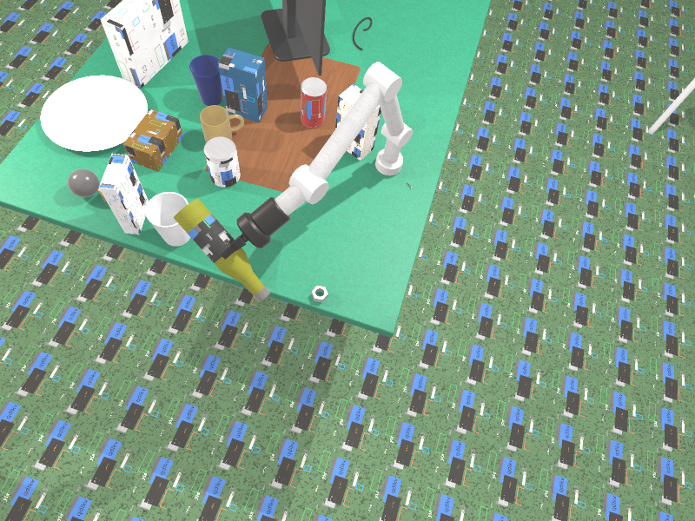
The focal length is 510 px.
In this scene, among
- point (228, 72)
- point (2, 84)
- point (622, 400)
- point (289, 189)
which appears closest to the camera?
point (289, 189)

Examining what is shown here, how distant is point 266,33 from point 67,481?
146.5 centimetres

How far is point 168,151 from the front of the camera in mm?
1288

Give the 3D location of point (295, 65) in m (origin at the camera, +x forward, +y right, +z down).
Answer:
(1.494, -0.151, -0.570)

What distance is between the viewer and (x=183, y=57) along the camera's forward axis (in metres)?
1.468

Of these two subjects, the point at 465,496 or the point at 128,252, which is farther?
the point at 128,252

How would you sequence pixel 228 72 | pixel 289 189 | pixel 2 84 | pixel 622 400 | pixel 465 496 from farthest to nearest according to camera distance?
pixel 2 84, pixel 622 400, pixel 465 496, pixel 228 72, pixel 289 189

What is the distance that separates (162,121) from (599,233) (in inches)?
68.40

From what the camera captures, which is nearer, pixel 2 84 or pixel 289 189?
pixel 289 189

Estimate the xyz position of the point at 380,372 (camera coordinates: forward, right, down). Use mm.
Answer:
(1758, 112, 384)

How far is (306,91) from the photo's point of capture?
1.285 m

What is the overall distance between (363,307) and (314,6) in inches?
29.51

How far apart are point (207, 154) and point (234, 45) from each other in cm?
50.9

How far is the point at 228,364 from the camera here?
1.723m

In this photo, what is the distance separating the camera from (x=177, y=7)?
138.7cm

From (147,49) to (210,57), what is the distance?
0.582 ft

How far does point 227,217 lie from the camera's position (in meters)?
1.237

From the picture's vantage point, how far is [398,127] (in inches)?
46.11

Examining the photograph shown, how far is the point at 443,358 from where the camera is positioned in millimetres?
1802

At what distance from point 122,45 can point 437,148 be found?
0.850 metres

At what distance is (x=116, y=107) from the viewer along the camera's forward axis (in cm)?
135.7

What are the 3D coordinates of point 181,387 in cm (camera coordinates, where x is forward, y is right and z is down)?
(167.4, -54.5, 41.7)

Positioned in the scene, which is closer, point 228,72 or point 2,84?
point 228,72
